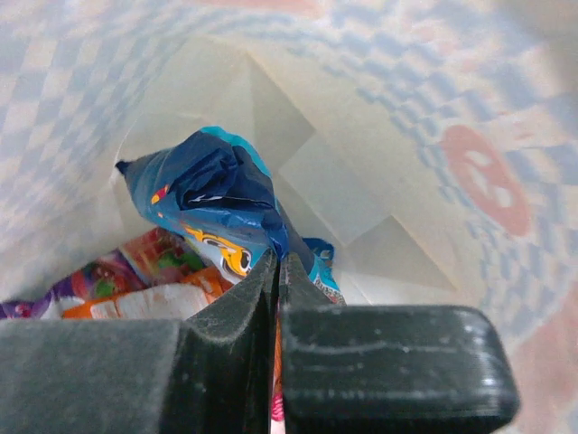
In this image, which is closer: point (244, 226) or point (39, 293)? point (244, 226)
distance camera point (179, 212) 15.9 cm
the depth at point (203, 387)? 4.1 cm
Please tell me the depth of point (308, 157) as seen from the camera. 34.4 cm
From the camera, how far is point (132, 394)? 3.0 cm
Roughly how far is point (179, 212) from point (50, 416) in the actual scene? 13.5 cm
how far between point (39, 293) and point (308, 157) 25.6 cm
